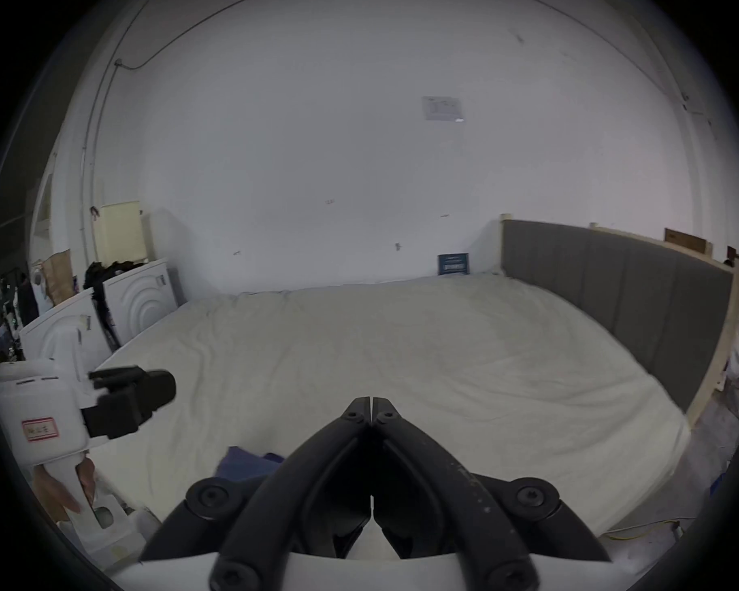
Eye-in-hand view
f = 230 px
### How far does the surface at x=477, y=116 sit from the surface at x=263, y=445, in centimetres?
161.9

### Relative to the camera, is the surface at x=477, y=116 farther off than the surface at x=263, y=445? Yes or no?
Yes.

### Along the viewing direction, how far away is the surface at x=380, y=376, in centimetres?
48.7

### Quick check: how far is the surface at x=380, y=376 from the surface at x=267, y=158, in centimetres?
128.5

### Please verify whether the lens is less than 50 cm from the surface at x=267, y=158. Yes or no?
No.

